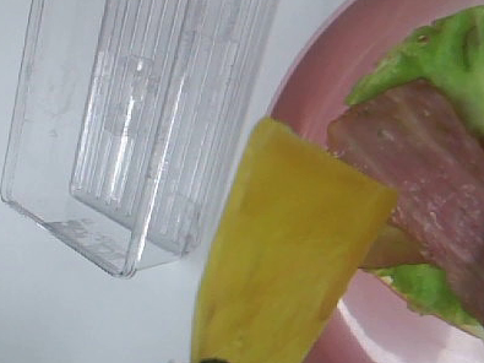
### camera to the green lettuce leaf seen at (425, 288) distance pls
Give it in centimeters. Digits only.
23.7

